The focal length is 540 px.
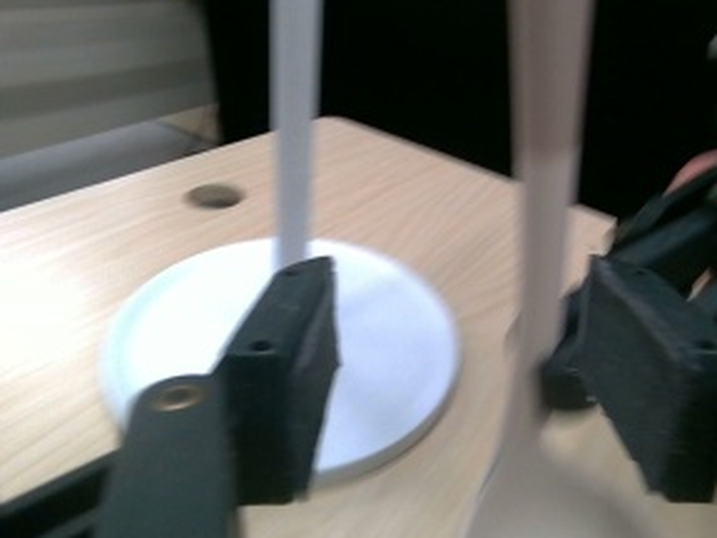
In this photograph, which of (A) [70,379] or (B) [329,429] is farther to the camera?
(A) [70,379]

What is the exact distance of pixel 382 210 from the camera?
1.628 ft

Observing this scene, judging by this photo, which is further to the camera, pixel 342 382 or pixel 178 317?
pixel 178 317

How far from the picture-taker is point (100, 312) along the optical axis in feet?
1.165

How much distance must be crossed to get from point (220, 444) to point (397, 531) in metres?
0.213

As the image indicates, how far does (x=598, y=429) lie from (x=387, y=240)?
0.223 meters

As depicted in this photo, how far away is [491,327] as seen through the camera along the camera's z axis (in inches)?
14.67

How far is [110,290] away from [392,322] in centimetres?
18.8

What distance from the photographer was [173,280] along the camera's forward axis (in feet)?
1.209

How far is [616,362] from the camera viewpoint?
88 millimetres

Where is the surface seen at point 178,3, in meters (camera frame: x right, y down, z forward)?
(-0.455, -0.675, 1.410)

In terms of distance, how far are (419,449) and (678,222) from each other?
0.561 feet

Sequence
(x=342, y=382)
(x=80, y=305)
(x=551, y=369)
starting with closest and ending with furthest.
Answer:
1. (x=551, y=369)
2. (x=342, y=382)
3. (x=80, y=305)

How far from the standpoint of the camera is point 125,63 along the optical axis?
137.4 centimetres

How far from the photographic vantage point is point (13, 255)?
1.302 ft

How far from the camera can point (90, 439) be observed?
0.278 metres

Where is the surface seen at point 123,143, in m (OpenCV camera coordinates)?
(-0.569, -0.307, 1.368)

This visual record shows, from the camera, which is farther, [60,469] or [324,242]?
[324,242]

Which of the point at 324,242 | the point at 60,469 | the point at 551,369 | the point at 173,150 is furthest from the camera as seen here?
the point at 173,150

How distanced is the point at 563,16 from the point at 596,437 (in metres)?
0.249

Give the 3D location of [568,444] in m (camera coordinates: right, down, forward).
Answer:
(0.118, 0.099, 0.294)

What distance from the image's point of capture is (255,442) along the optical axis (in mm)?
78

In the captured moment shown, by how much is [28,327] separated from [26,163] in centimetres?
106.1
